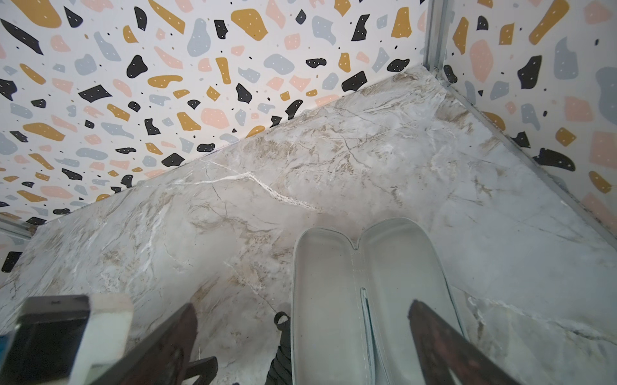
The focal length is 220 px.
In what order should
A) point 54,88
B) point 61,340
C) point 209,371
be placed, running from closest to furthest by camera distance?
point 61,340 → point 209,371 → point 54,88

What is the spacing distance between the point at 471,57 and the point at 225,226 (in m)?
0.530

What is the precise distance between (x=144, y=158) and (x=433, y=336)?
682 mm

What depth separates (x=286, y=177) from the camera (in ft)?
1.364

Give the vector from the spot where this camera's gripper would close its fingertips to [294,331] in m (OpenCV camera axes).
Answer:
(-0.011, 0.087, 0.131)

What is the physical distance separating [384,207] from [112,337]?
305mm

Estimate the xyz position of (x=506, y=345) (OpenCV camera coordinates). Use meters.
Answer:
(0.193, 0.137, 0.205)

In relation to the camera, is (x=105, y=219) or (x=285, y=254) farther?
(x=105, y=219)

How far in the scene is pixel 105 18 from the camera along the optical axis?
0.355 meters

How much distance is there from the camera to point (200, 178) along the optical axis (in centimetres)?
50.2

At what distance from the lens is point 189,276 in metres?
0.368

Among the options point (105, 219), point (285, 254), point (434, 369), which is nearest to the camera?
point (434, 369)

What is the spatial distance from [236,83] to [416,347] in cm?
50.4

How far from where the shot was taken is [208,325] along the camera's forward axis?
0.311m

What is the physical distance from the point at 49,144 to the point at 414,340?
76.0 centimetres

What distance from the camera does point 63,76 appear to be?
403mm

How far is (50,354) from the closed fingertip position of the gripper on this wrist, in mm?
123

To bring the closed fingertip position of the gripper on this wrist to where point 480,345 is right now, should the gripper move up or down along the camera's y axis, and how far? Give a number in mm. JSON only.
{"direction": "down", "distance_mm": 91}

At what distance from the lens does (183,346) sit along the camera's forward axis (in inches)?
3.36

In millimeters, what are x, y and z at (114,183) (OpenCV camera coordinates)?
(-529, -19, 603)

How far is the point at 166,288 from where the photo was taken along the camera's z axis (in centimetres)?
37.0

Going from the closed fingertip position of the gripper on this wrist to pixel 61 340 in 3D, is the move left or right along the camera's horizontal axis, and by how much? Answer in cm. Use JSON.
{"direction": "left", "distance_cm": 11.8}

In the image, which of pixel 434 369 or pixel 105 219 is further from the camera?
pixel 105 219

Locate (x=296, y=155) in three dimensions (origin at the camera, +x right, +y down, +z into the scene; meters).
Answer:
(-0.014, -0.067, 0.437)

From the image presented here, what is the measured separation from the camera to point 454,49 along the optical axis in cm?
42.3

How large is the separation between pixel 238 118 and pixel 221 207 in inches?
8.51

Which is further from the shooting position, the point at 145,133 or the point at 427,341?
the point at 145,133
